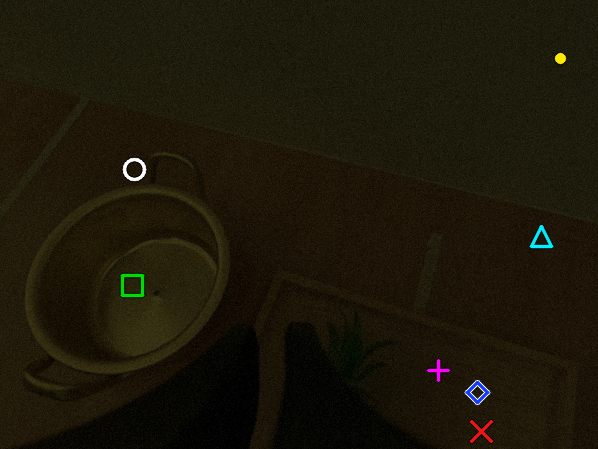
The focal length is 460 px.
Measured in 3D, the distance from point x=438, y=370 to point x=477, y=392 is 3.4 cm.
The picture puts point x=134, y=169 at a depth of 52.9 cm.
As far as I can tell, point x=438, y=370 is 38.3 cm from the camera.
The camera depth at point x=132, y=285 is 45.4 cm.
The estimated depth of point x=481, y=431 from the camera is 35.7 cm.
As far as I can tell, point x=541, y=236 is 44.1 cm from the camera.
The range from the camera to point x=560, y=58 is 29.6 cm.
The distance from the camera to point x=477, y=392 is 37.1 cm.
